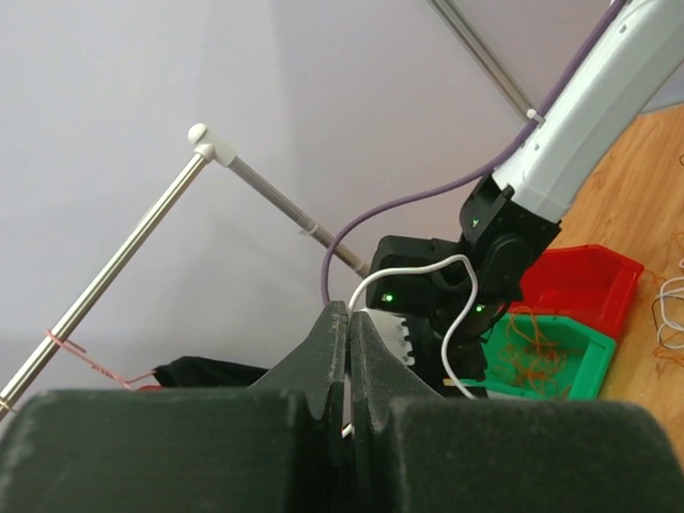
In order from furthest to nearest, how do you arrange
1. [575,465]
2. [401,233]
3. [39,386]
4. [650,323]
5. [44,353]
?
1. [401,233]
2. [39,386]
3. [650,323]
4. [44,353]
5. [575,465]

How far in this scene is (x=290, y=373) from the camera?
89 mm

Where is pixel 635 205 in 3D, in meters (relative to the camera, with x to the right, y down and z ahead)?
(0.470, -0.081, 0.725)

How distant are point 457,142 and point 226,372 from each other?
694 millimetres

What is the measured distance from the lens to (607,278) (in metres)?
0.654

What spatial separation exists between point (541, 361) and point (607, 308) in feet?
0.411

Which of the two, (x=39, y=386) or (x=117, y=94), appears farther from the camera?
(x=117, y=94)

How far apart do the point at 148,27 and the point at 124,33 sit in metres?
0.039

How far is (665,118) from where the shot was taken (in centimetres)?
80.0

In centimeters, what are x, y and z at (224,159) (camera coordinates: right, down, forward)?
(-15.5, -12.8, 61.5)

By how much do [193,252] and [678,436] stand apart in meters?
0.712

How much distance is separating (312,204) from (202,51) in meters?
0.325

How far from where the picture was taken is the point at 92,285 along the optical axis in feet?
1.739

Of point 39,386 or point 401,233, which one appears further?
point 401,233

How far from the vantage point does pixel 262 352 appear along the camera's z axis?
838mm

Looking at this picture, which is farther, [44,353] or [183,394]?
[44,353]

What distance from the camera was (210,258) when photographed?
799mm

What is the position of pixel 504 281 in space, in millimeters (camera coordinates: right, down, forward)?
(138, 21, 387)

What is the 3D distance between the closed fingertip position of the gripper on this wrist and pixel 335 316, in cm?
1.7

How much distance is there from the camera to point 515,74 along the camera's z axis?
41.35 inches

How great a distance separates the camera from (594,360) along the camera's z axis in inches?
22.17

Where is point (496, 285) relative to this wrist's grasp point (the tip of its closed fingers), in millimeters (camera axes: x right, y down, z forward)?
(129, 5, 241)

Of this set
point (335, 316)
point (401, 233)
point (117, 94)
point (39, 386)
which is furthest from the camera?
point (401, 233)

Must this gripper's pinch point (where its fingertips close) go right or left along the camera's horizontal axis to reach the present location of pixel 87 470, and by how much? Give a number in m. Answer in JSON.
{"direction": "left", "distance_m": 0.020}

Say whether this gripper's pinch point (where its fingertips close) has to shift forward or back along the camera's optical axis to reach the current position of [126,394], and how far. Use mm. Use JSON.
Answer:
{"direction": "back", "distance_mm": 114}

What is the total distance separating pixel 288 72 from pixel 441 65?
14.31 inches

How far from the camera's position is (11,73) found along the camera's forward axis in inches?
26.71
